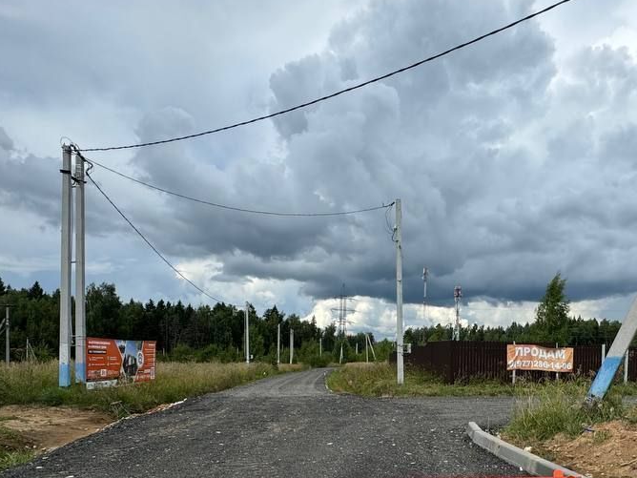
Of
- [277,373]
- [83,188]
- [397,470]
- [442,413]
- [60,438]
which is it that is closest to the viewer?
[397,470]

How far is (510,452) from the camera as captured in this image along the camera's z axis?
781 cm

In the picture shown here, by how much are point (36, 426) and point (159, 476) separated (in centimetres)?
564

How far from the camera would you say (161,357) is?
67.1 metres

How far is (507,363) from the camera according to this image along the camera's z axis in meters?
23.0

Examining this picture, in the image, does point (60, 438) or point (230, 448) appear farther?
point (60, 438)

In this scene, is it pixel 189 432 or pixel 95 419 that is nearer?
pixel 189 432

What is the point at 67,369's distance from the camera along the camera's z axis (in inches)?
675

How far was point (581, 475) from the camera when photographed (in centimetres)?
630

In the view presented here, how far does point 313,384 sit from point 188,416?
16932 millimetres

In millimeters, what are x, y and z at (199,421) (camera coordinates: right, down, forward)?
(-2437, 3877, 13250)

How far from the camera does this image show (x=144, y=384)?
20.0 metres

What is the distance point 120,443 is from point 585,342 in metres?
64.6

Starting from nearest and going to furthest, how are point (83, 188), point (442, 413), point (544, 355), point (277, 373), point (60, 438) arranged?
1. point (60, 438)
2. point (442, 413)
3. point (83, 188)
4. point (544, 355)
5. point (277, 373)

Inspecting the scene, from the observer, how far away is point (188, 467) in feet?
26.0

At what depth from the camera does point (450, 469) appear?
7269 millimetres

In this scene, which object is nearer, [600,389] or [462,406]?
[600,389]

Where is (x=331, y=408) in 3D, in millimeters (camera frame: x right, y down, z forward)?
(389, 4375, 15558)

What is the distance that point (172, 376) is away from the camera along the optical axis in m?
24.5

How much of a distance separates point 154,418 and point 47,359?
1704cm

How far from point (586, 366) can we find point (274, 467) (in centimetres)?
1934

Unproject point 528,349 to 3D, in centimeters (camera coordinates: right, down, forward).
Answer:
(844, 445, 2316)

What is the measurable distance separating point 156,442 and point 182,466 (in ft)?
8.37
